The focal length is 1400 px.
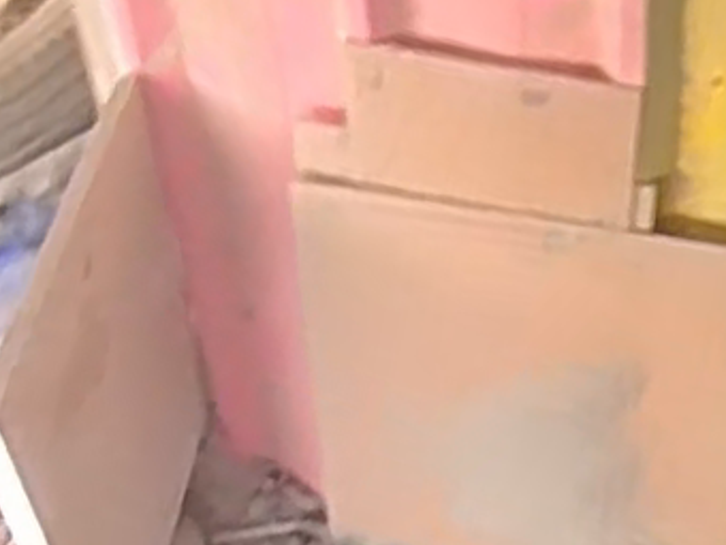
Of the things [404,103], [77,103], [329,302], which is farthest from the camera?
[77,103]

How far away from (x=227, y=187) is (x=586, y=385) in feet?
1.455

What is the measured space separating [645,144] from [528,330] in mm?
252

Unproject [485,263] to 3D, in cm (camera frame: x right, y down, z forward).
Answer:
(11.8, -0.8, 134.1)

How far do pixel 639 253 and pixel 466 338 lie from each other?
22.3 cm

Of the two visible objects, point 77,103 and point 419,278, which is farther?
point 77,103

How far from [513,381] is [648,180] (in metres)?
0.291

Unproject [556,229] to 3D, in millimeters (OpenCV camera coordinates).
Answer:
(178, -39, 1287)

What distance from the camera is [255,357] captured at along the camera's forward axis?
1.715m

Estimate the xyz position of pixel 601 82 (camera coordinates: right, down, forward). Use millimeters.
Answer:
(206, -164, 1201)

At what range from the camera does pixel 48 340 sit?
1224 mm

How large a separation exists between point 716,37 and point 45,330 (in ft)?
2.046

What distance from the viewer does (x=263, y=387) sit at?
175.4cm

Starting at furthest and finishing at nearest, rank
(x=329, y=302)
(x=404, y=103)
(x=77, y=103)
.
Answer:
1. (x=77, y=103)
2. (x=329, y=302)
3. (x=404, y=103)

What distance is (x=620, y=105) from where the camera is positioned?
1195 mm

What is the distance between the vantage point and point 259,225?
1.546 m

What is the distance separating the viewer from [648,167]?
4.014ft

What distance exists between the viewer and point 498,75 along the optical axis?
4.056ft

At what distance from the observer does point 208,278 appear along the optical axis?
162.8 cm

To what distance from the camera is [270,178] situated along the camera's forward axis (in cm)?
147.6

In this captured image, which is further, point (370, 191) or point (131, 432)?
point (131, 432)

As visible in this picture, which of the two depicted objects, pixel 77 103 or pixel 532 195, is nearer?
pixel 532 195

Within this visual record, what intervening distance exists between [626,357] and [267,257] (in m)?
0.440
